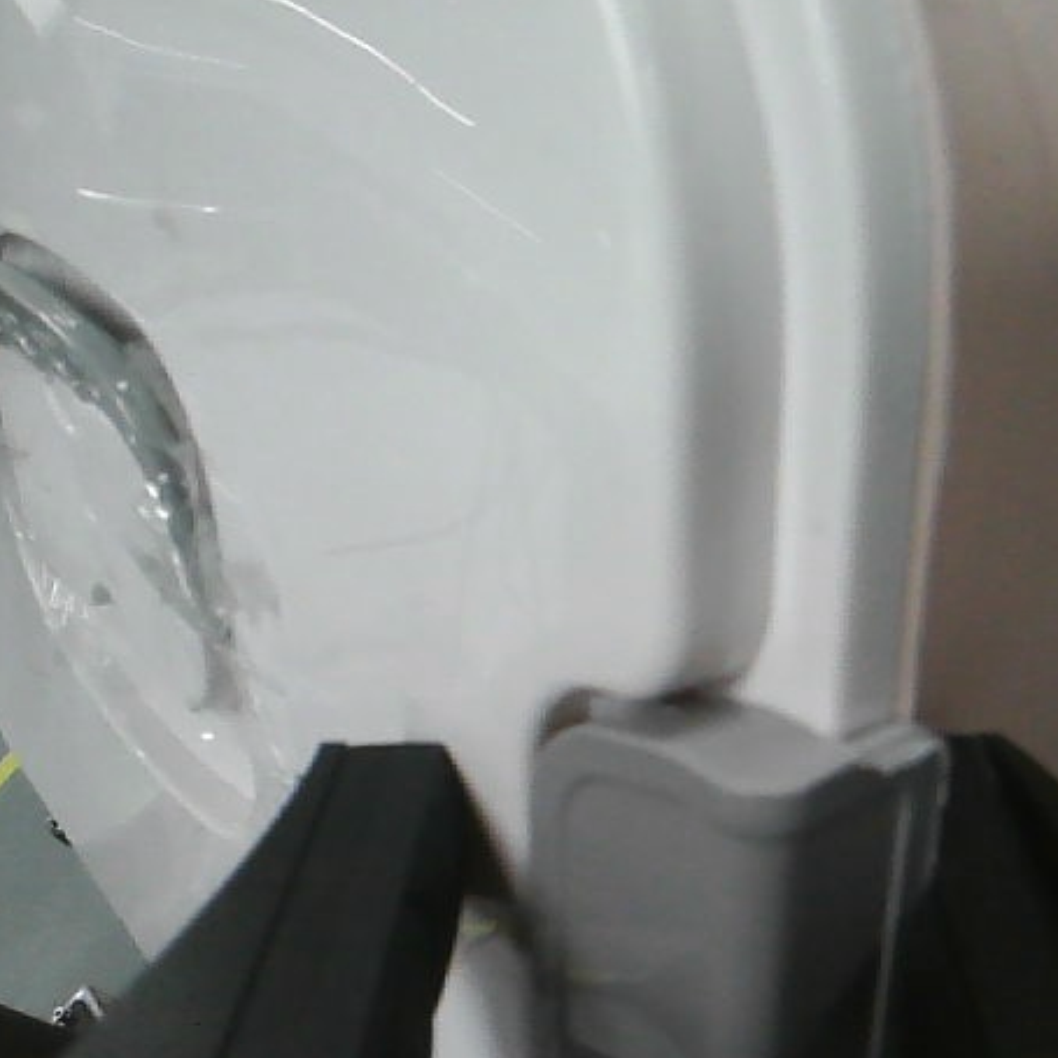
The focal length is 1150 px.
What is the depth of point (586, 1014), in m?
0.102
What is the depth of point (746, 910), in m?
0.083
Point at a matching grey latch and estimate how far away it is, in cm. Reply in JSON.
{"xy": [718, 891], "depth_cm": 8.4}
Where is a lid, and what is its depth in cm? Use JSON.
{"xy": [413, 378], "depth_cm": 10.7}
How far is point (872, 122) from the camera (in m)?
0.076
